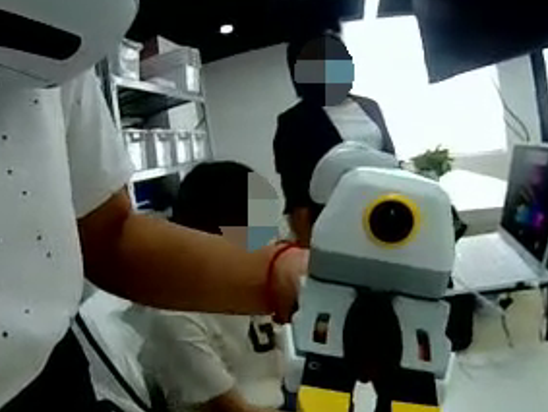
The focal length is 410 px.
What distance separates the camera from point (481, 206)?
6.741ft

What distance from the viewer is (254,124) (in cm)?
460.4

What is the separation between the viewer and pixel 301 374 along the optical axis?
0.170 m

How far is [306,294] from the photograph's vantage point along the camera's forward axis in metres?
0.210

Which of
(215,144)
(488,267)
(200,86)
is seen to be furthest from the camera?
(215,144)

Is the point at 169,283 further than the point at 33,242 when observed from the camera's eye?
Yes

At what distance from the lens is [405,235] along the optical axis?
0.199 metres

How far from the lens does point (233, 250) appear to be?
36.6 cm

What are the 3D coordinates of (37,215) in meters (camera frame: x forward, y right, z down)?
(0.216, -0.140, -0.003)

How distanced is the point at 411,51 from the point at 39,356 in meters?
4.639

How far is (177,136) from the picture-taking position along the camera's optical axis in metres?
2.496

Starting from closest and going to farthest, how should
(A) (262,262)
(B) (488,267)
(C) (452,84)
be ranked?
(A) (262,262)
(B) (488,267)
(C) (452,84)

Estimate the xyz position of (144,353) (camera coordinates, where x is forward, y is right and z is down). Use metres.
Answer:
(0.952, -0.337, 0.347)

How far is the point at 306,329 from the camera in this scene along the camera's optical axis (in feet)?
0.631

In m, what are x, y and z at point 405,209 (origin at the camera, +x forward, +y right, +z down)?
(0.197, 0.065, 0.001)

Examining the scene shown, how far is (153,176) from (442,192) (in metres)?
2.105

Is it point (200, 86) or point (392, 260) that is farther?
point (200, 86)

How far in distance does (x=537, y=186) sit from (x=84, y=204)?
30.72 inches

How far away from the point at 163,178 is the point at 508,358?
2.236m

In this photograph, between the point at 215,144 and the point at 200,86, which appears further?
the point at 215,144

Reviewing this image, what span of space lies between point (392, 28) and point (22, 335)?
470.6cm

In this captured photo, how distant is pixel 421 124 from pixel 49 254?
446.9 cm

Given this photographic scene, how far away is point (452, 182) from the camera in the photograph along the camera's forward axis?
310.7 centimetres
